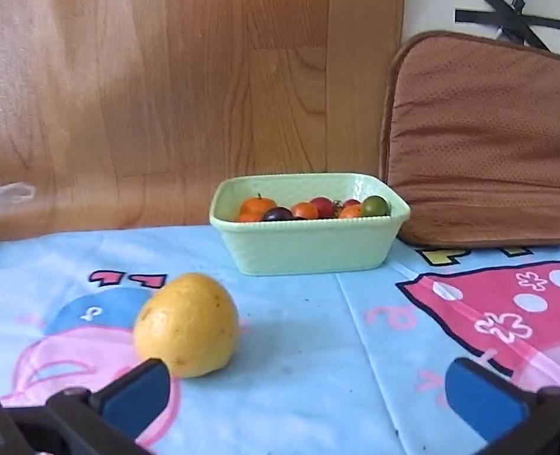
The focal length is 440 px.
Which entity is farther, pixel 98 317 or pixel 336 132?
pixel 336 132

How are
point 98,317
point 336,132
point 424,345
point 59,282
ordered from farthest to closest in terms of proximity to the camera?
1. point 336,132
2. point 59,282
3. point 98,317
4. point 424,345

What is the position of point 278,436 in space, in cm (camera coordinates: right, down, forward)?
(-0.2, 10.9, 21.2)

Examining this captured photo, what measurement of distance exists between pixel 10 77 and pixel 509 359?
602 millimetres

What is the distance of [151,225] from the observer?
1.696ft

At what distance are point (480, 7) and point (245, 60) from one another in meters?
0.301

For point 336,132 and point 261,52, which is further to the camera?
point 336,132

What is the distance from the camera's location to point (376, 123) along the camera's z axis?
0.523 meters

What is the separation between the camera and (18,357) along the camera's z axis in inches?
10.73

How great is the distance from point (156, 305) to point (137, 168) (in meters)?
0.325

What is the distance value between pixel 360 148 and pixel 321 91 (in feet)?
0.282

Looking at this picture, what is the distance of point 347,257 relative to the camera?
0.363m

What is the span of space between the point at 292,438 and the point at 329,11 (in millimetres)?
424

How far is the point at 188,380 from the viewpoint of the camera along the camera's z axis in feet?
0.835

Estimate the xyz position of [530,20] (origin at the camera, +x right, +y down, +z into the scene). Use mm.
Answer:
(320, -281, 466)

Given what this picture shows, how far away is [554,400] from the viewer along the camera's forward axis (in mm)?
78

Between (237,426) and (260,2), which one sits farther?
(260,2)

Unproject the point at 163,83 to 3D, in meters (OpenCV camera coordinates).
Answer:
(-0.136, -0.166, 0.478)

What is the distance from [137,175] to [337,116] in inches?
10.06

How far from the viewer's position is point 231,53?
18.38 inches

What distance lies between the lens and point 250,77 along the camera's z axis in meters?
0.485

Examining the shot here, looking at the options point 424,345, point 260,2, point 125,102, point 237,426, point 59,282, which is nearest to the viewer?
point 237,426

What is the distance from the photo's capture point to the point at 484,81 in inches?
18.98
